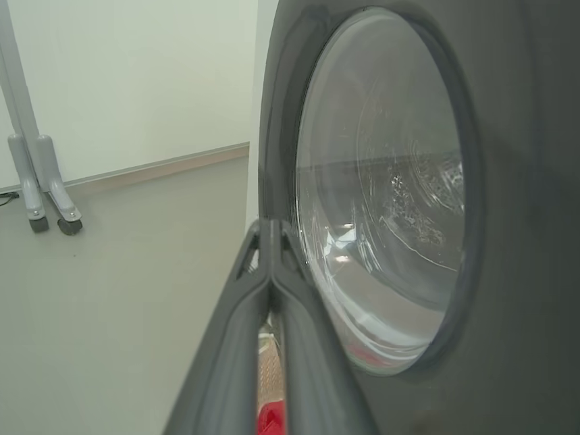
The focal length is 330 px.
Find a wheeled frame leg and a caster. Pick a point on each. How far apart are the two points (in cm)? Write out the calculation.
Wheeled frame leg: pixel (34, 205), depth ≈ 93.3 cm
Caster: pixel (70, 227), depth ≈ 90.4 cm
Offset in the image plane ≈ 13.5 cm
Depth offset = 93.3 - 90.4 = 2.9 cm
Total distance = √(offset in the image plane² + depth offset²) = √(13.5² + 2.9²) = 13.8 cm
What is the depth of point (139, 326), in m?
0.651
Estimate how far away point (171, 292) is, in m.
0.733
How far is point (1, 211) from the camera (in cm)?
102.7
